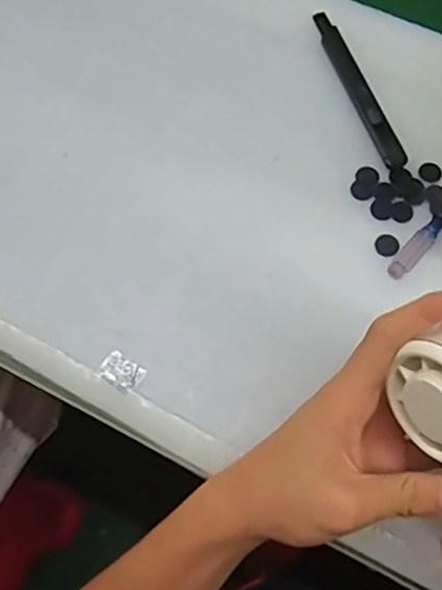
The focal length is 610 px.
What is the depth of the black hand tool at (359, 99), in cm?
42.3
